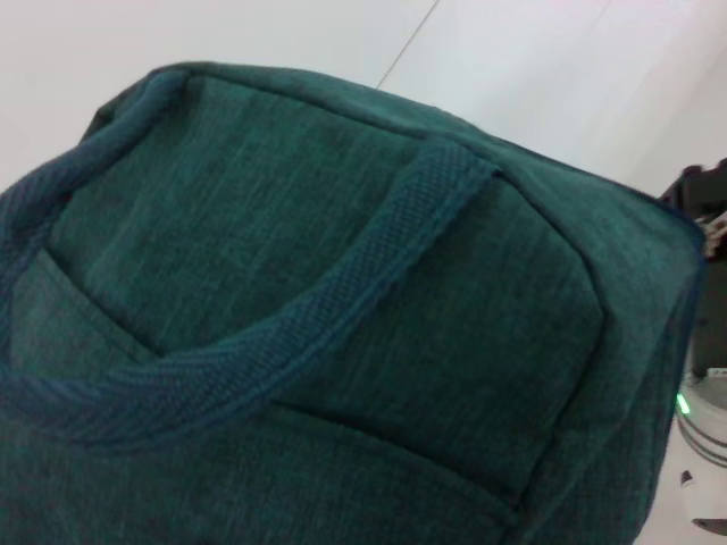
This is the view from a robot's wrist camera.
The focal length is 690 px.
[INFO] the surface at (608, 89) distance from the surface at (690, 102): 57.3 centimeters
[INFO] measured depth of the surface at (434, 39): 70.0 centimeters
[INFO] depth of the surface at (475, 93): 82.8 centimeters
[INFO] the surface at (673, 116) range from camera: 159.6 centimeters
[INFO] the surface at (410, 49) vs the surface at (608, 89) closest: the surface at (410, 49)
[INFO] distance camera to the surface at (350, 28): 59.7 centimeters
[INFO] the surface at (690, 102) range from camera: 160.6 centimeters
